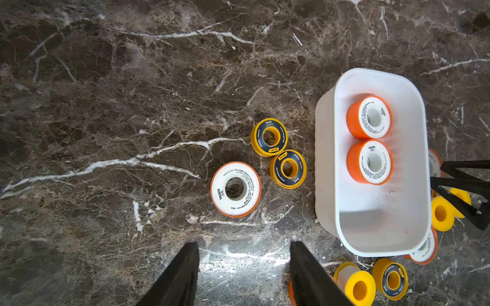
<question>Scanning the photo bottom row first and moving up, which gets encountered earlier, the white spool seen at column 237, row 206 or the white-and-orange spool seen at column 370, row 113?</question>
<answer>the white spool</answer>
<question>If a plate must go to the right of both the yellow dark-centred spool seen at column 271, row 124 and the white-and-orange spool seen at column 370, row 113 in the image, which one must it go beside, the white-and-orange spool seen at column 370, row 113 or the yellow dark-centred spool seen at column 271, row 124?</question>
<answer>the white-and-orange spool</answer>
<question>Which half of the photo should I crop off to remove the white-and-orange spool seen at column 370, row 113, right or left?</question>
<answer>right</answer>
